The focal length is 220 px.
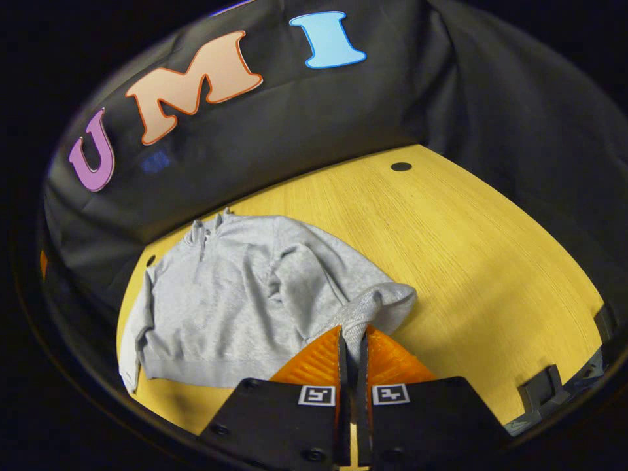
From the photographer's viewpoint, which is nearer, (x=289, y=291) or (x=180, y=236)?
(x=289, y=291)

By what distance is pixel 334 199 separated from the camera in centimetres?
48.1

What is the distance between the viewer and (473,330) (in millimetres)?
176

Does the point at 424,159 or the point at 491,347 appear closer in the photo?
the point at 491,347

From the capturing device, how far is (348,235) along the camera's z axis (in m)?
0.377

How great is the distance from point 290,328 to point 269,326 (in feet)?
0.116

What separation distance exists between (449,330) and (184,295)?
494 mm

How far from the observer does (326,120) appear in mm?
495

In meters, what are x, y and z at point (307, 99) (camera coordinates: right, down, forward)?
(-0.038, -0.406, 0.448)

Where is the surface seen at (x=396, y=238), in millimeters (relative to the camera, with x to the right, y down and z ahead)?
(139, 5, 333)

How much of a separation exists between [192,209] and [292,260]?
549 mm

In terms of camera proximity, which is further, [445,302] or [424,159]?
[424,159]

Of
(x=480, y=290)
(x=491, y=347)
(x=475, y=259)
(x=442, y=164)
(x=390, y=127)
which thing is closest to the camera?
(x=491, y=347)

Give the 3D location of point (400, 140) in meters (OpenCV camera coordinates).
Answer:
(0.255, -0.342, 0.551)

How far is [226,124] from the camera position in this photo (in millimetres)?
463

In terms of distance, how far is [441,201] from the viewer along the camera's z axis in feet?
1.170

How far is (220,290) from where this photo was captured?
369 millimetres

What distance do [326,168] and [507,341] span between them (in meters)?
0.650

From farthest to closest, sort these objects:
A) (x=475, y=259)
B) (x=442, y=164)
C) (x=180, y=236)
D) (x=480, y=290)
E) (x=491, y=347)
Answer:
(x=180, y=236), (x=442, y=164), (x=475, y=259), (x=480, y=290), (x=491, y=347)

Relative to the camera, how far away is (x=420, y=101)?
1.470ft

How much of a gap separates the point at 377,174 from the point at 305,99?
30.9cm

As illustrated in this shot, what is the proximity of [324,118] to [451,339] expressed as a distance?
609mm

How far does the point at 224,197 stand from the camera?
62.6 cm
